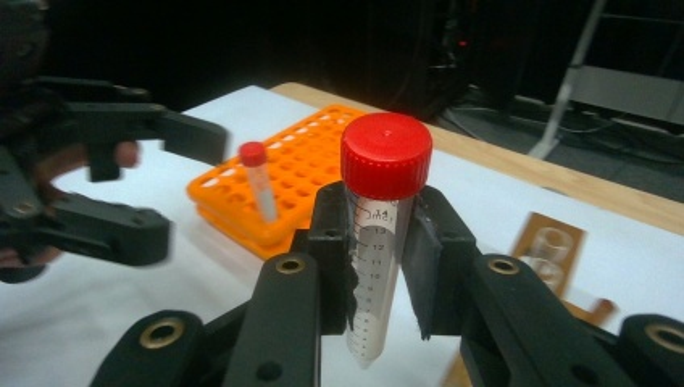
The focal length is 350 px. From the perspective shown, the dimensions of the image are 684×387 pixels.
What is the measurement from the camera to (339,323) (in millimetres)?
81

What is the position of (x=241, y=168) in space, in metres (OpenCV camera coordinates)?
(-0.106, -0.026, 0.370)

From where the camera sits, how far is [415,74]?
159.2 cm

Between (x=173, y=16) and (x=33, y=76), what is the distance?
1109mm

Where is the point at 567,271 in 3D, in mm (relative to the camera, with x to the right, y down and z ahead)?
(134, 47, 207)

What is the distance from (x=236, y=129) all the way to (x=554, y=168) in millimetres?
461

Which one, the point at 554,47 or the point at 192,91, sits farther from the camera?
the point at 554,47

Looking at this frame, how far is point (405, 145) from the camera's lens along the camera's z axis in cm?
6.8

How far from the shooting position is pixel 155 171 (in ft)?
1.494

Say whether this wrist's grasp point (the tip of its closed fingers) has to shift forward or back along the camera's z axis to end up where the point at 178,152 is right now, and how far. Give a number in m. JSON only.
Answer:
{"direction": "forward", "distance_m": 0.103}

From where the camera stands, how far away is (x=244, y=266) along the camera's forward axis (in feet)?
1.067

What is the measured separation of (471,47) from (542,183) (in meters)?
1.780

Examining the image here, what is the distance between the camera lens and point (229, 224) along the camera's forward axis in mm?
324

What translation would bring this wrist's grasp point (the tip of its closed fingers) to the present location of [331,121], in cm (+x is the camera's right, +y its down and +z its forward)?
(-2.2, -9.9, 34.3)

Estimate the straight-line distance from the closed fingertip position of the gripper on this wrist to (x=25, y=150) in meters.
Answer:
0.155

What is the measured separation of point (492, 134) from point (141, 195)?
1.695 meters

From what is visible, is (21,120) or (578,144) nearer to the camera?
(21,120)

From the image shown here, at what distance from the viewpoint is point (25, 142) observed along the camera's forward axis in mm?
164

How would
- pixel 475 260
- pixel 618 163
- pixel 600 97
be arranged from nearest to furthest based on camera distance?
pixel 475 260 → pixel 600 97 → pixel 618 163

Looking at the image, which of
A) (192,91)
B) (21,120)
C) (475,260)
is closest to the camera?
(475,260)

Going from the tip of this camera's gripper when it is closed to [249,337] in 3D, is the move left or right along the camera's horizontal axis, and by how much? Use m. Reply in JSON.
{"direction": "left", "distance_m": 0.022}

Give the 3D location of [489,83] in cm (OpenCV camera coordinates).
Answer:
(76.4, -56.7, 180.0)

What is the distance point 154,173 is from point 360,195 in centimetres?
45.4

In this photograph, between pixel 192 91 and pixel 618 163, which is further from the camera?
pixel 618 163

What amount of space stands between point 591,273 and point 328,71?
5.472 feet

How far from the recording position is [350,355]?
25.7 centimetres

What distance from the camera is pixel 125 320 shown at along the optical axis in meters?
0.284
